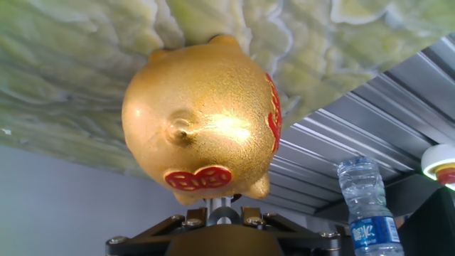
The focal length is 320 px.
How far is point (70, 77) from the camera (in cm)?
32.2
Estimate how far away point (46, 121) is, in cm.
38.8
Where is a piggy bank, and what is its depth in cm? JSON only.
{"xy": [201, 114], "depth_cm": 21.3}
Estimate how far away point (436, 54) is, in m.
0.31
